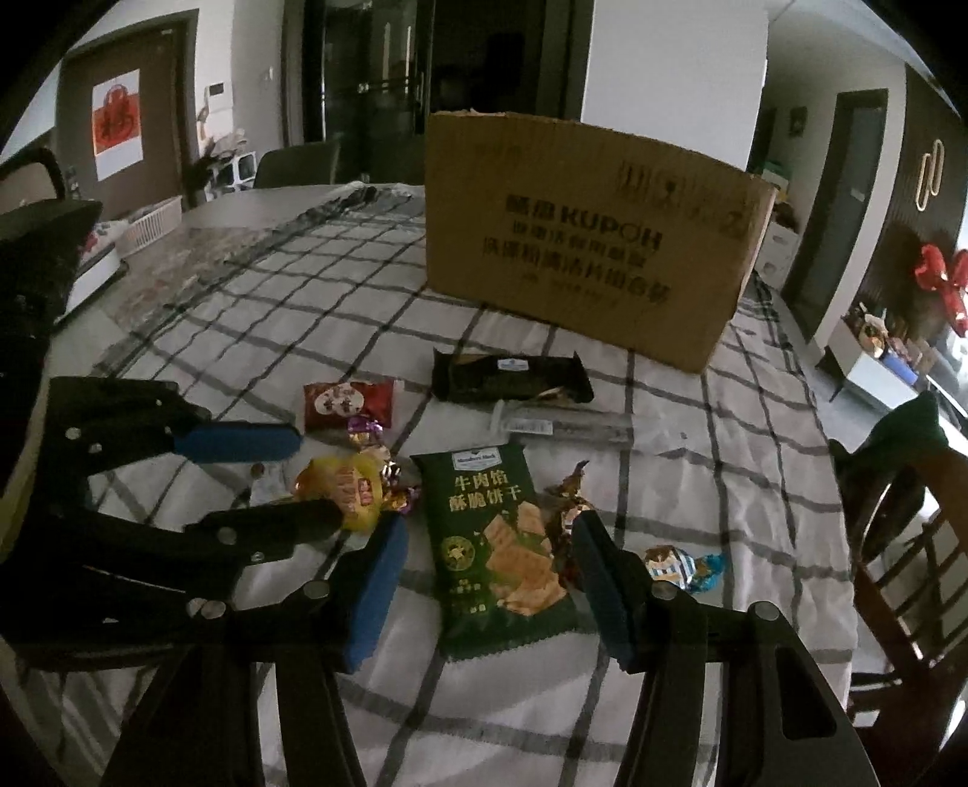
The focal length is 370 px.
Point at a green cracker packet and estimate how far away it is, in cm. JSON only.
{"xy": [502, 597], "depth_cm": 12.7}
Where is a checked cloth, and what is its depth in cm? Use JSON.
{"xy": [331, 299], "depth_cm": 28.9}
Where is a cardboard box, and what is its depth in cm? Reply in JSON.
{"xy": [610, 236], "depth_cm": 20.4}
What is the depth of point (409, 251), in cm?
36.4
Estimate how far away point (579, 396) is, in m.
0.21
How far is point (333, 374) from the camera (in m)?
0.22
